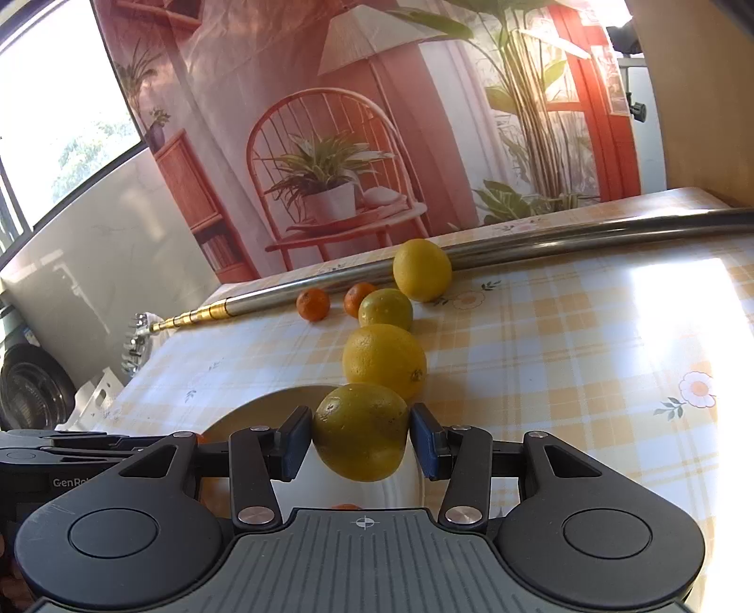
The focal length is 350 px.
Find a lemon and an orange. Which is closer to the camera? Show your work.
Lemon: at (359, 426), depth ≈ 12.3 cm
Orange: at (312, 303), depth ≈ 38.2 cm
Compare the depths: 12.3 < 38.2
Closer to the camera: lemon
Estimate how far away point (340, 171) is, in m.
0.751
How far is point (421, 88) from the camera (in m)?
0.575
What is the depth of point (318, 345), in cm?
35.0
